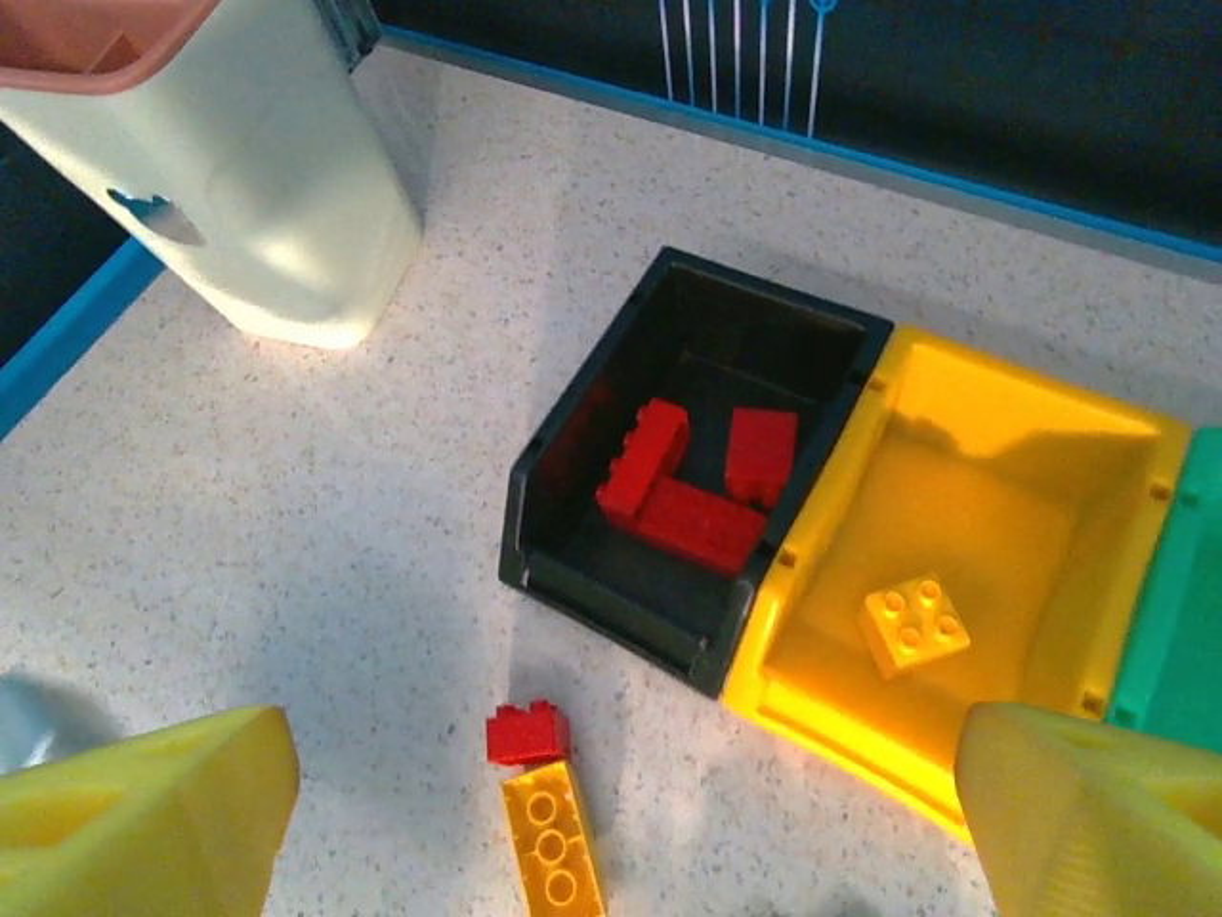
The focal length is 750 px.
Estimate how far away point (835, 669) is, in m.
0.344
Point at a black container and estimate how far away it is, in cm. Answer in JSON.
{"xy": [711, 339], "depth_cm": 40.8}
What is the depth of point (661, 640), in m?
0.332
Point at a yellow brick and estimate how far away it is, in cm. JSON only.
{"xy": [913, 629], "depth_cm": 30.7}
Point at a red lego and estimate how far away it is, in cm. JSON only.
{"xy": [524, 736], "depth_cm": 33.1}
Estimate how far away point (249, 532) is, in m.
0.440
